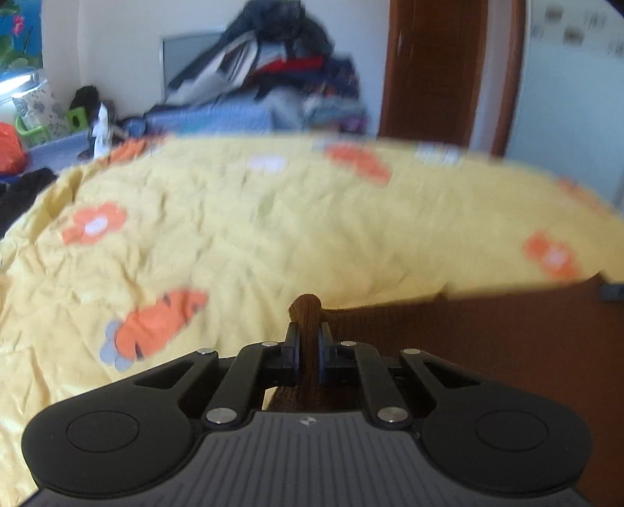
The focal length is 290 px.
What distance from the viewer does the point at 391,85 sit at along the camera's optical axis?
1982 millimetres

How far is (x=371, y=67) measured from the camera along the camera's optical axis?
1916 millimetres

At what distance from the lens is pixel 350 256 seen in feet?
0.89

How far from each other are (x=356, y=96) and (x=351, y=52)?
1.373 ft

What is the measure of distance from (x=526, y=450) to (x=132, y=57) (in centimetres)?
273.3

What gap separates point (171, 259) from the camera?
0.25 m

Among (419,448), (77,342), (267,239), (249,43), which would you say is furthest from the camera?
(249,43)

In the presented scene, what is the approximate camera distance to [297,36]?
4.560ft

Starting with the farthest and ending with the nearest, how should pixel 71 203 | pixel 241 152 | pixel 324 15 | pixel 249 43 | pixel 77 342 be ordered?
1. pixel 324 15
2. pixel 249 43
3. pixel 241 152
4. pixel 71 203
5. pixel 77 342

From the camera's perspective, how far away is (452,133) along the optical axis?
7.325 ft

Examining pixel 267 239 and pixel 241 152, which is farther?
pixel 241 152

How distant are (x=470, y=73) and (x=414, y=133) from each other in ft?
2.70

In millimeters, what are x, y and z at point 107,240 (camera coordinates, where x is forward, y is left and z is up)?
(271, 227, 23)

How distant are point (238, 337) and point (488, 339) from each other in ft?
0.59

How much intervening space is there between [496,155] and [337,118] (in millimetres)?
1069

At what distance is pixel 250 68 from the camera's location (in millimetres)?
1427

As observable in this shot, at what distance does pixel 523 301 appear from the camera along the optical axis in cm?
20.6

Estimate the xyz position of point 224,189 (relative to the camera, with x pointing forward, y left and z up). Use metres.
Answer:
(0.361, 0.111, 0.093)

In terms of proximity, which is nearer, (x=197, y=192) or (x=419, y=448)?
(x=419, y=448)

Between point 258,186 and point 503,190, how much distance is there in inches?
16.20

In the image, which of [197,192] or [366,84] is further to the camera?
[366,84]

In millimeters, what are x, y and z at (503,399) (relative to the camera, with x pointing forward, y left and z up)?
(58, -50, -36)

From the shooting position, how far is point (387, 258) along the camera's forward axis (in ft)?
0.89
